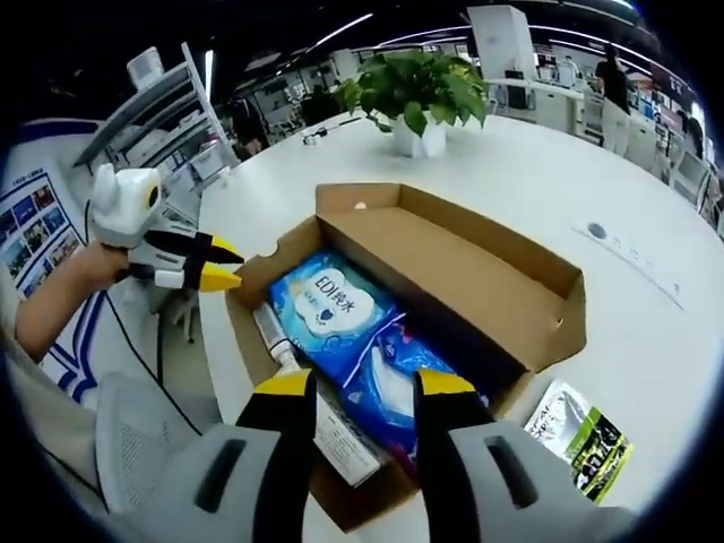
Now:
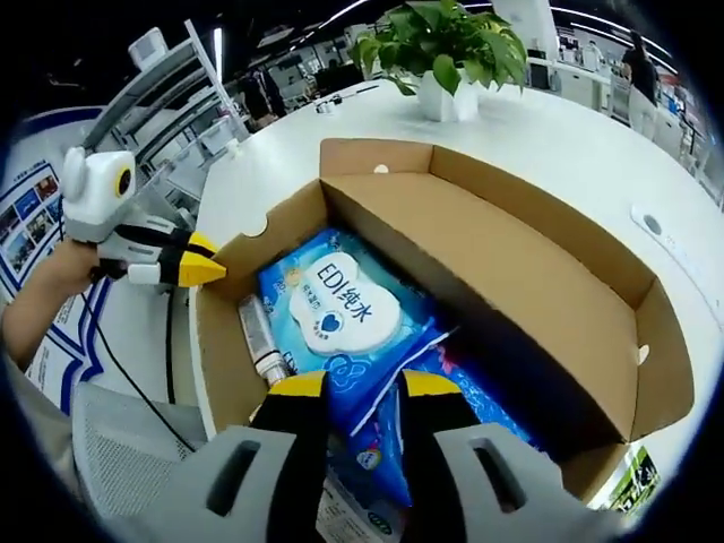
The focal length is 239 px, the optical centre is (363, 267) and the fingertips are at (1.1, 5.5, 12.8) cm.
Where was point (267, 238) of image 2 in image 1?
[277, 258]
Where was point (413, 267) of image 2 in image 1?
[384, 277]
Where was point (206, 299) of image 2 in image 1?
[228, 302]
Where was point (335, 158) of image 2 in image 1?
[327, 199]
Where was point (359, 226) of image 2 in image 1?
[345, 250]
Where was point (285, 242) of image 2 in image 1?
[290, 261]
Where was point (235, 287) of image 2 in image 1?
[250, 296]
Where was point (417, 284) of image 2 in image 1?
[385, 286]
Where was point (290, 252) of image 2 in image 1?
[293, 269]
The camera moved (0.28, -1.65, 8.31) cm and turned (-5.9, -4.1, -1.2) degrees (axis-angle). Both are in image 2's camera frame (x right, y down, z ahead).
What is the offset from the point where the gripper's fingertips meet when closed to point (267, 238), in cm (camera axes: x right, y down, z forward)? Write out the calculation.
Same point in image 1: (277, 258)
Lens distortion: small
Corrected for the turn = (277, 258) rotated by (5.9, 4.1, 1.2) degrees = (296, 232)
Parallax in x = 296 - 267 = 29 px
Pixels from centre = 296 - 363 = -67 px
Depth = (focal length * move right - pixels from centre * move ahead) / parallax = (239 * 0.28 - (-67) * 8.31) / 29 = (66.92 - (-556.77)) / 29 = 623.69 / 29 = 21.5 cm
Right of the camera: about -9.2 cm
Down from the camera: about -2.8 cm
Offset = (right, down, depth) - fingertips = (-9.2, -2.8, 21.5) - (1.1, 5.5, 12.8) = (-10.3, -8.3, 8.7) cm
Between the fingers? no
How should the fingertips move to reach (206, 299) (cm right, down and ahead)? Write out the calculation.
Same point in image 1: (228, 302)
Lens distortion: too large to triangulate
Depth by eye: about 17.9 cm
Right of the camera: about -14.0 cm
Down from the camera: about 2.8 cm
Offset = (right, down, depth) - fingertips = (-14.0, 2.8, 17.9) - (1.1, 5.5, 12.8) = (-15.1, -2.7, 5.1) cm
Between the fingers? no
